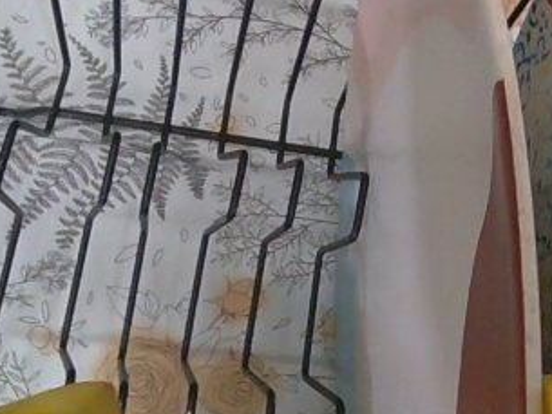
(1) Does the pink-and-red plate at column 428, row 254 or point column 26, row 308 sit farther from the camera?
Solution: Point column 26, row 308
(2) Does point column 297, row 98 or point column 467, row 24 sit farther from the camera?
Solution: Point column 297, row 98
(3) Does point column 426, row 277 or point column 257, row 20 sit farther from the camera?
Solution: Point column 257, row 20
